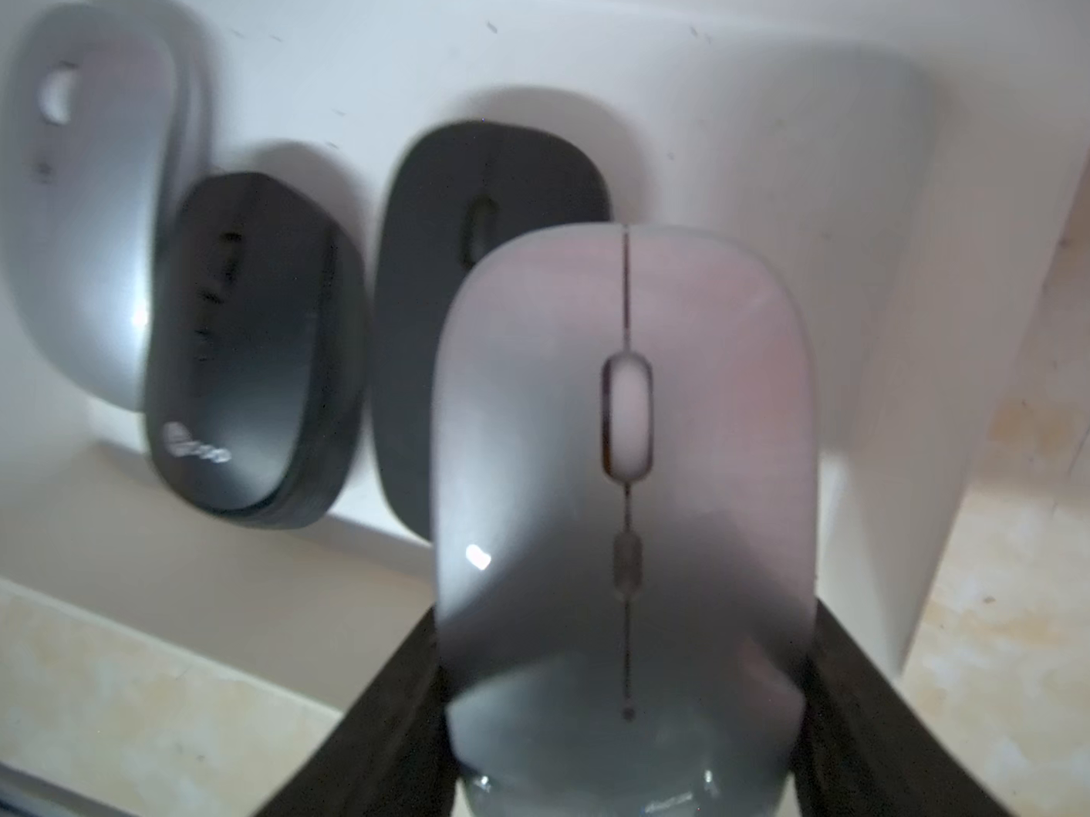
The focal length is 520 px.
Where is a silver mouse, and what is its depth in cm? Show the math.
Pixel: (626, 455)
Edge pixels: (433, 520), (815, 520)
Size in pixels = 815 - 433 = 382 px
True size ≈ 5.2 cm
Depth = focal length × true size / size in pixels = 520 × 5.2 / 382 = 7.1 cm
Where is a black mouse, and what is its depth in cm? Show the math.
Pixel: (256, 362)
Edge pixels: (240, 523), (276, 181)
Size in pixels = √((276 - 240)² + (523 - 181)²) = 344 px
True size ≈ 8.6 cm
Depth = focal length × true size / size in pixels = 520 × 8.6 / 344 = 13.0 cm
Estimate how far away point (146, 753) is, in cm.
21.9
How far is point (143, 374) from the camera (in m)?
0.149
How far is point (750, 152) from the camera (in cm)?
12.8
